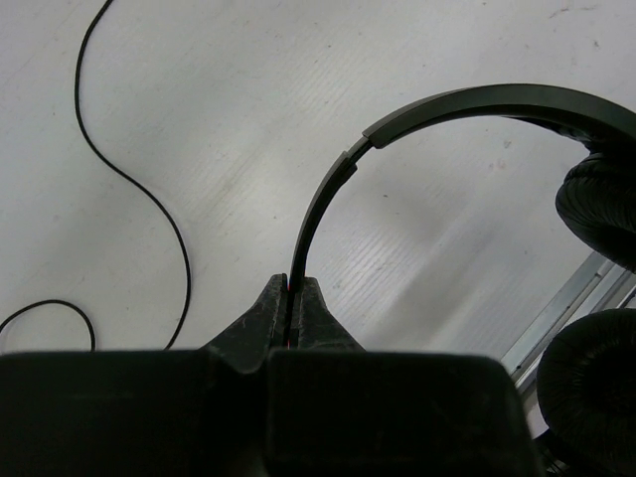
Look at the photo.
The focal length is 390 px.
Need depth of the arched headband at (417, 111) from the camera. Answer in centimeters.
11.2cm
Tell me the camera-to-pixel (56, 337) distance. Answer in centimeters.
26.0cm
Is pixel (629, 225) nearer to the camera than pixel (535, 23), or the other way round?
pixel (629, 225)
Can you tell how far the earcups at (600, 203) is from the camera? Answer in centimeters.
12.6cm
